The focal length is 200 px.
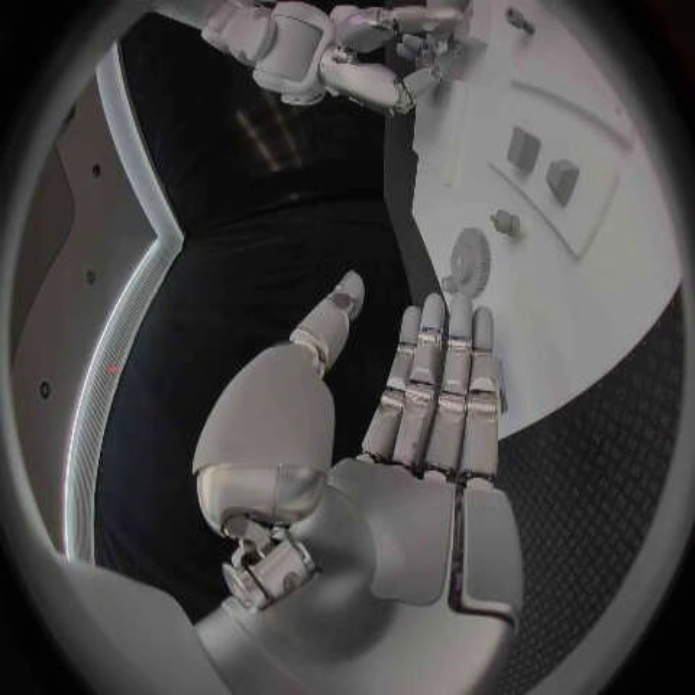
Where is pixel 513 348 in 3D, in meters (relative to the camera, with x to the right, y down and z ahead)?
(0.116, -0.001, 0.114)

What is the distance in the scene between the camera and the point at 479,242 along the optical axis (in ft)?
0.419

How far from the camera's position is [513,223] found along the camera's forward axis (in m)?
0.085

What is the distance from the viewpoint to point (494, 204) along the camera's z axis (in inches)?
4.28

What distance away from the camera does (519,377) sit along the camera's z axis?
109mm

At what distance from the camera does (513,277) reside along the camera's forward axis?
0.106 metres

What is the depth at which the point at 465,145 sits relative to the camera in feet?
0.386

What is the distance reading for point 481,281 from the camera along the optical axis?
13.6 centimetres

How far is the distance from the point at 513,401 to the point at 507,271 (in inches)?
2.99

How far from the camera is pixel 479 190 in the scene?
0.391 ft

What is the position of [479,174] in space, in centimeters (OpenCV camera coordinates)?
(10.2, -11.1, 11.3)

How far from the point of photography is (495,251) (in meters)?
0.119

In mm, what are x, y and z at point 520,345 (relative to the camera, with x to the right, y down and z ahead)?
(117, -3, 107)
